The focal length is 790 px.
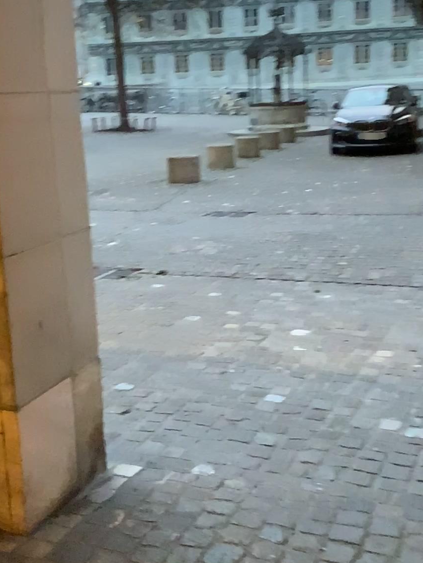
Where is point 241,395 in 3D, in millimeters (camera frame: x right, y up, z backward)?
(132, -501, -3493)

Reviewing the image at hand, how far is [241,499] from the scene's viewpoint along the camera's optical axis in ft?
8.41

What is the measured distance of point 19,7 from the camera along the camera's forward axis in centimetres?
218

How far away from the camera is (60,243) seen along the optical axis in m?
2.45

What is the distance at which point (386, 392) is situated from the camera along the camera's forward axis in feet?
11.4

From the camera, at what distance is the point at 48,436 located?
8.08 feet

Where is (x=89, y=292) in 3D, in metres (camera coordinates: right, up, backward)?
(-0.41, -0.04, -2.68)

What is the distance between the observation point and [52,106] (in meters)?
2.32

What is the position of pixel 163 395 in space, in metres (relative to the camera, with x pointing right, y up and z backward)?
(-0.21, -0.51, -3.55)

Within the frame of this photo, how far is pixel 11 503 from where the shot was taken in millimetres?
2343

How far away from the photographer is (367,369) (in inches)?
148

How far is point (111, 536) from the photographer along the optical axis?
2.35 metres
